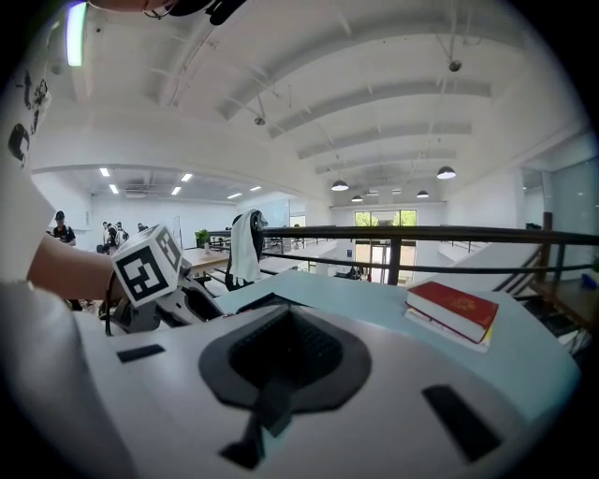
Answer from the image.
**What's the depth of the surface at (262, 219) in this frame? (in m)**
1.01 meters

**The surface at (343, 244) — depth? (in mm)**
6838 millimeters

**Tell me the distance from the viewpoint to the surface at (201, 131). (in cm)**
223 centimeters

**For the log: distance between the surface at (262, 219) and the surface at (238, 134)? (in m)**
3.26 meters

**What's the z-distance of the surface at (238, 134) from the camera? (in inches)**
113 inches

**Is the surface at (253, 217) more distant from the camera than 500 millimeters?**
Yep

